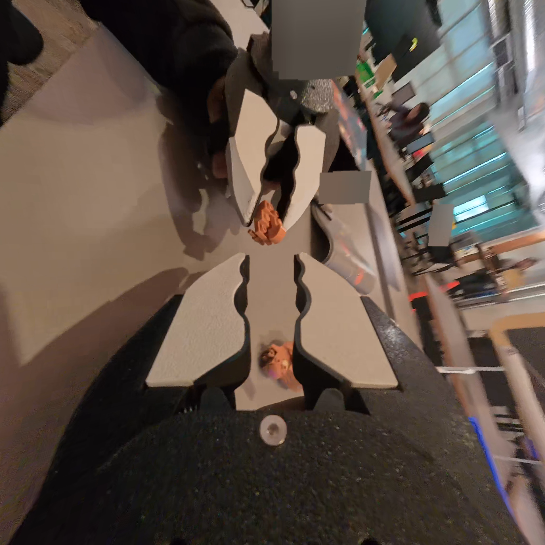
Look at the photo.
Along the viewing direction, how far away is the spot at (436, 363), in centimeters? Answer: 154.4 cm
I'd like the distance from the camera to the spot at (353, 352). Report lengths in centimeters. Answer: 7.1 cm
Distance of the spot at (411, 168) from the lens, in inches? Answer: 165.6 in
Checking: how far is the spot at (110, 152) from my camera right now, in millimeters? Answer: 182 mm
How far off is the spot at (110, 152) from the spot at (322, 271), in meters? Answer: 0.194 m
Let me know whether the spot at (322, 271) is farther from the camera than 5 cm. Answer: yes
